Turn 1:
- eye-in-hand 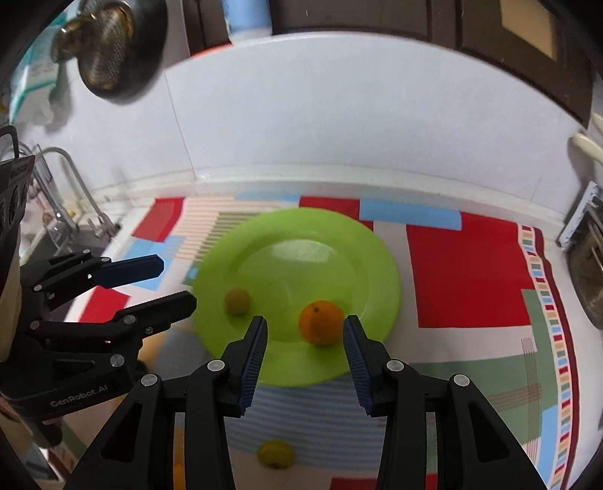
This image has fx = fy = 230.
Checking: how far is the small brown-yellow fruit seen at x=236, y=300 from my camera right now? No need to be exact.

21 centimetres, roughly.

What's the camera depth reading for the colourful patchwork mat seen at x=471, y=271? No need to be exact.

Roughly 24 centimetres from the viewpoint.

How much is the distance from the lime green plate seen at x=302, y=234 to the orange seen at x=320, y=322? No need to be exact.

Around 13 centimetres, point to point.

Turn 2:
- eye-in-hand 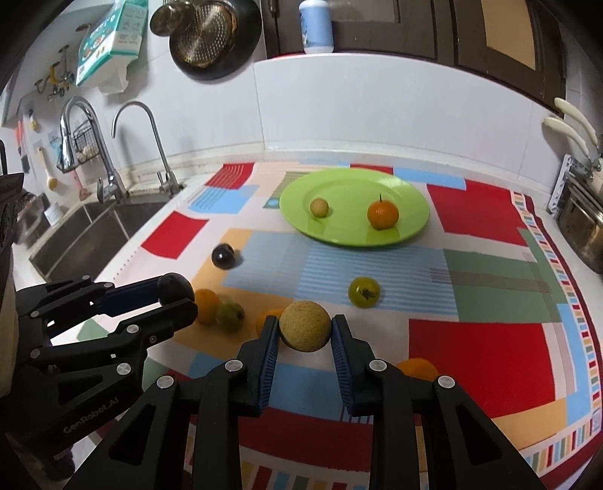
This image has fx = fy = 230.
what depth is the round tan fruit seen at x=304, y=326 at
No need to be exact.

It's 10 centimetres away.

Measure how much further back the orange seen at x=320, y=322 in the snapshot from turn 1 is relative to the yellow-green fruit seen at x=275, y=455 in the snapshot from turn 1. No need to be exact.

About 6 centimetres further away.

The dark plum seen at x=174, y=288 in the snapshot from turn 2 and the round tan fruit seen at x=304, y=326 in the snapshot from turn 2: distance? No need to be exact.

Best guess: 8 centimetres.

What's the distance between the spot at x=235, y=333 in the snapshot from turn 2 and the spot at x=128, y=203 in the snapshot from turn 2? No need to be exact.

Straight line: 60 centimetres.

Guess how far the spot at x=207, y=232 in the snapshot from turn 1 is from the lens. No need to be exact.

Somewhere near 32 centimetres.

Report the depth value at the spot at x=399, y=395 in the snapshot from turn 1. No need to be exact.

It's roughly 6 centimetres from the lens.

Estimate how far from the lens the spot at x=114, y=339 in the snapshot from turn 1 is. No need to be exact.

About 8 centimetres.

